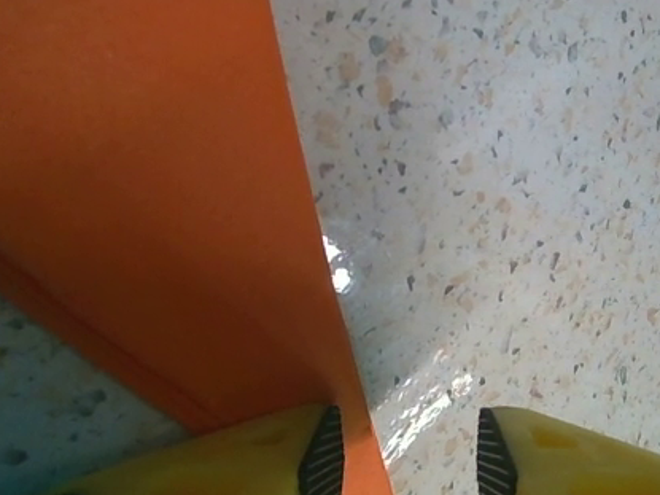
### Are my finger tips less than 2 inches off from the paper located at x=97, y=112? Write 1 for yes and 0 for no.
0

